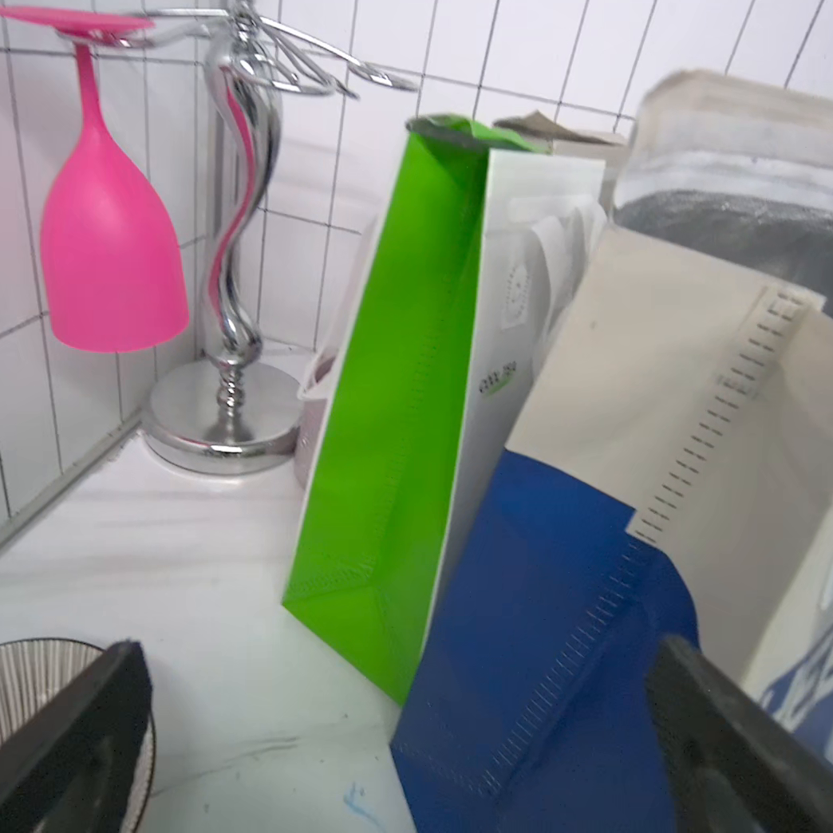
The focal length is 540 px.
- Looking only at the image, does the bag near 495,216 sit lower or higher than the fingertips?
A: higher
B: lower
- A
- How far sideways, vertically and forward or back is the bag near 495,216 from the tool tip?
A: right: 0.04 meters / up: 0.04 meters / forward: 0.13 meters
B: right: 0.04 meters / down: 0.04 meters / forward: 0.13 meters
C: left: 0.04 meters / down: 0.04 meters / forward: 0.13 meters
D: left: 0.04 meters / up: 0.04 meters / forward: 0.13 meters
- A
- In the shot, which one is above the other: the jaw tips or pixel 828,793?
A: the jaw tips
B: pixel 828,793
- A
